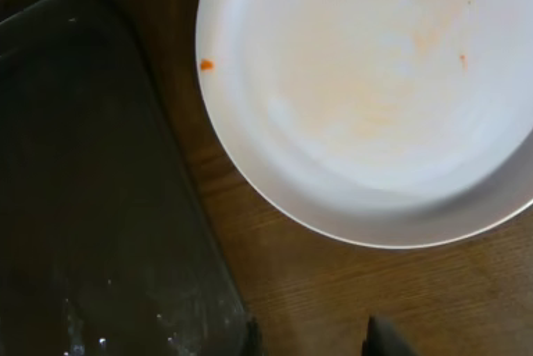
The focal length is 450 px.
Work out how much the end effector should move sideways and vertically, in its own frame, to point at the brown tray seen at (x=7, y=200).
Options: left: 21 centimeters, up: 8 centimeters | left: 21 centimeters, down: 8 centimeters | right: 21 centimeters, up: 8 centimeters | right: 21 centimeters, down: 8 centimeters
left: 21 centimeters, down: 8 centimeters
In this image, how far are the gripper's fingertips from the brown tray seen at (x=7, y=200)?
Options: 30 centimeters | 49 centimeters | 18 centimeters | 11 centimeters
30 centimeters
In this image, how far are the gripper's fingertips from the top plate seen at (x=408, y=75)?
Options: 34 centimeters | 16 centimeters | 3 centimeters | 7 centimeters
16 centimeters
